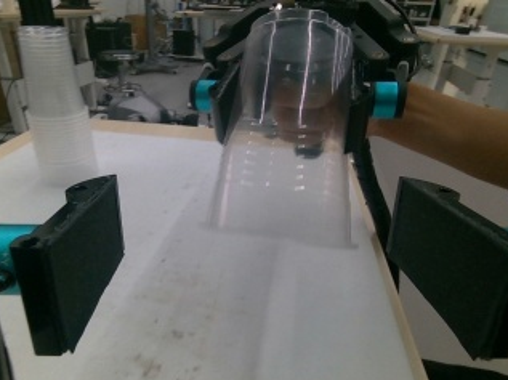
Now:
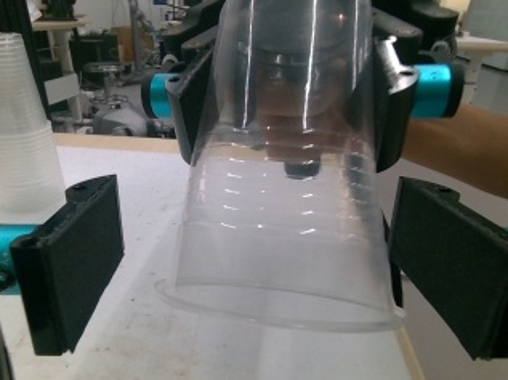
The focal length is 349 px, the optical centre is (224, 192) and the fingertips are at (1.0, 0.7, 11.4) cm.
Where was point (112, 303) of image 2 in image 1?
[144, 263]
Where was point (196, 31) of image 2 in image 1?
[227, 45]
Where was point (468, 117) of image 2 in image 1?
[456, 111]
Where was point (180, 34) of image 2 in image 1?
[215, 46]
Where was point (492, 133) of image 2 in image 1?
[479, 126]
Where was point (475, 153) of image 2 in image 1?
[462, 142]
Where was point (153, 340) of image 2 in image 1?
[182, 291]
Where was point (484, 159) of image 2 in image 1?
[472, 148]
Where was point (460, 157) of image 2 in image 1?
[449, 146]
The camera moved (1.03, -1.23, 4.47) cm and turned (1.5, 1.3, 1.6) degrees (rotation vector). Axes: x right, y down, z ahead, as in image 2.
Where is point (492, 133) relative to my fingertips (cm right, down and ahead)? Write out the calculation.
Same point in image 1: (479, 126)
Lens distortion: small
Corrected for the turn = (479, 126) rotated by (-1.5, -1.3, -1.6) degrees = (464, 130)
Shift in x = 464 - 492 = -28 px
Pixels from centre = 464 - 224 = 240 px
Depth = (focal length · move right - pixels from centre · move ahead) / shift = (349 · 1.03 - 240 · 4.47) / (-28) = (359.47 - 1072.8) / (-28) = -713.33 / (-28) = 25.5 cm
Right of the camera ≈ 19.8 cm
Down from the camera ≈ -4.3 cm
Offset = (right, down, depth) - fingertips = (19.8, -4.3, 25.5) - (1.0, 0.7, 11.4) = (18.8, -5.0, 14.1) cm
Between the fingers? no
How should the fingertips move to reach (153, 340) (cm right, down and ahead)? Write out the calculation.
Same point in image 1: (182, 291)
Lens distortion: small
Corrected for the turn = (182, 291) rotated by (-1.5, -1.3, -1.6) degrees = (177, 303)
Shift in y = 303 - 340 = -37 px
Pixels from centre = 303 - 192 = 111 px
Depth = (focal length · move down - pixels from centre · move ahead) / shift = (349 · (-1.23) - 111 · 4.47) / (-37) = (-429.27 - 496.17) / (-37) = -925.44 / (-37) = 25.0 cm
Right of the camera ≈ -5.2 cm
Down from the camera ≈ 10.7 cm
Offset = (right, down, depth) - fingertips = (-5.2, 10.7, 25.0) - (1.0, 0.7, 11.4) = (-6.2, 10.0, 13.6) cm
Between the fingers? no
